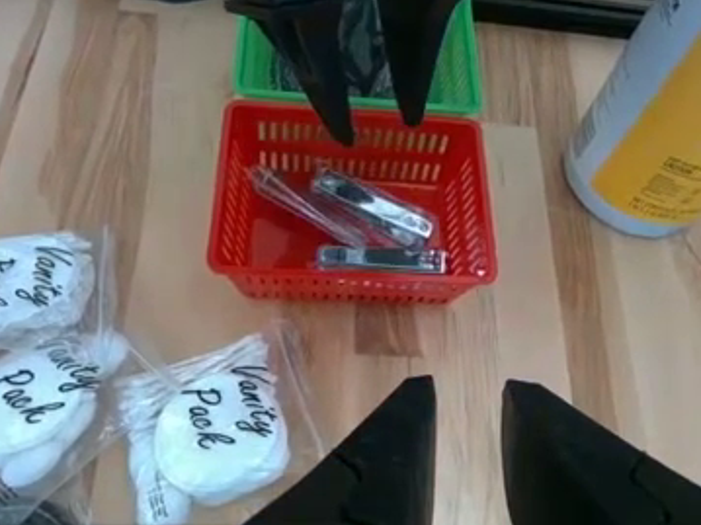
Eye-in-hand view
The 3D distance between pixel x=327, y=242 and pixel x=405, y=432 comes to 318 millimeters.
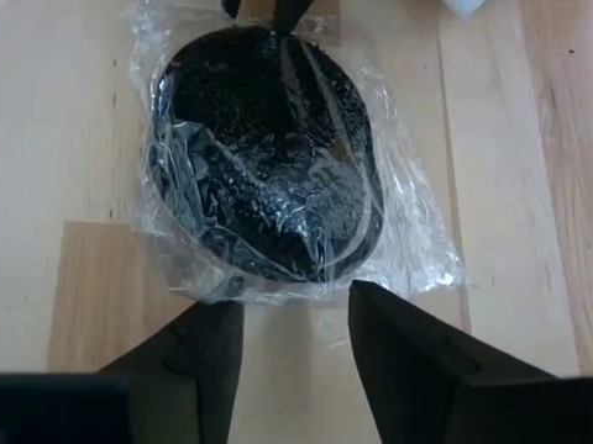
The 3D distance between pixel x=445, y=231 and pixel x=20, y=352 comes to 141 millimeters.
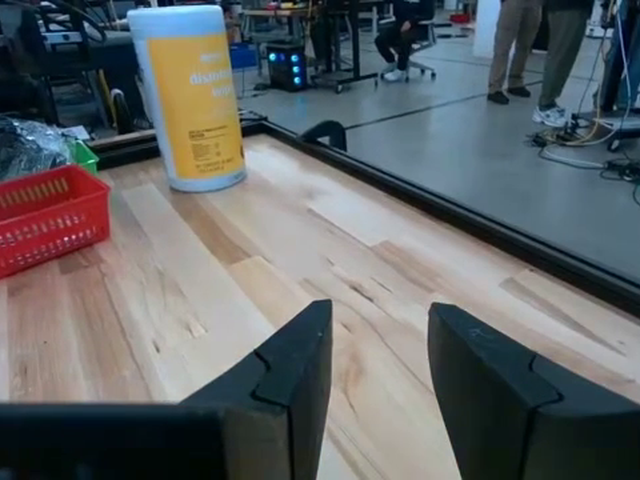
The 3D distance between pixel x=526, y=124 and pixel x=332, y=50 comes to 2574 millimeters.
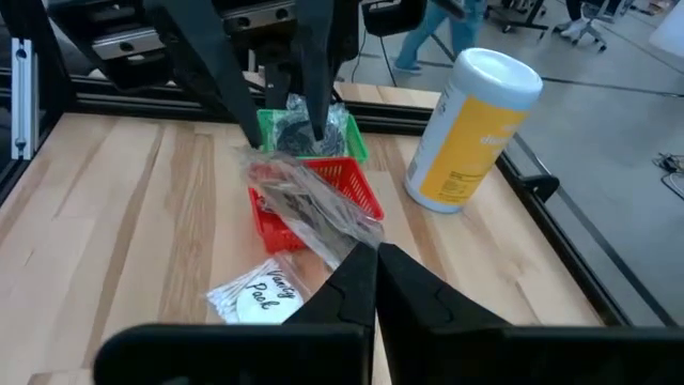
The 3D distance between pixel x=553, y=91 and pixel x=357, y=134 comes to 3633 millimeters.
